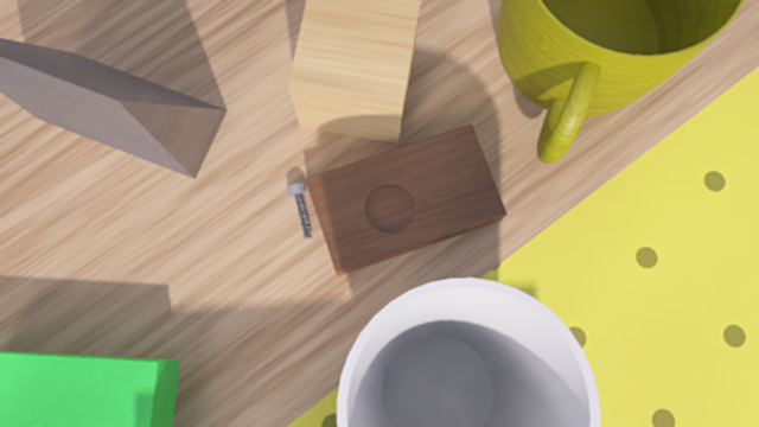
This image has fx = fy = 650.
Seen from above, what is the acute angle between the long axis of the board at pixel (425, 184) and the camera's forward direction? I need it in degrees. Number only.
68

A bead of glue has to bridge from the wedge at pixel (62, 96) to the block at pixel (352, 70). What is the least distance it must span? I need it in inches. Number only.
1.5

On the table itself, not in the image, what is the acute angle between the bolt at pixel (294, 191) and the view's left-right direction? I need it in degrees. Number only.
75

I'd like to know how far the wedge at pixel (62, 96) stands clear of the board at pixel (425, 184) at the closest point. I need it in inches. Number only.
2.1

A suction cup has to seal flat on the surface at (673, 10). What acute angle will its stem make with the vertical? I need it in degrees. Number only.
84

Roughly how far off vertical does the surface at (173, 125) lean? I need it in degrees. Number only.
0

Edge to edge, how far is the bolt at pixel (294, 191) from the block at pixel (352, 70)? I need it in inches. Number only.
1.2

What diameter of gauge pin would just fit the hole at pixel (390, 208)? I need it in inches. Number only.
1.0

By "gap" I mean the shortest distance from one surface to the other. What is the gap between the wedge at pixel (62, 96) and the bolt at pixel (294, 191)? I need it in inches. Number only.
1.8

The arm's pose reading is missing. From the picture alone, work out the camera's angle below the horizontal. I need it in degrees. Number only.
78

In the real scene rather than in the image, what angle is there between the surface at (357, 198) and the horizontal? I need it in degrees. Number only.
0

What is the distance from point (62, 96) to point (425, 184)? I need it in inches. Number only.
6.3

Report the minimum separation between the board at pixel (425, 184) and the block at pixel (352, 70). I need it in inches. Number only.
0.3

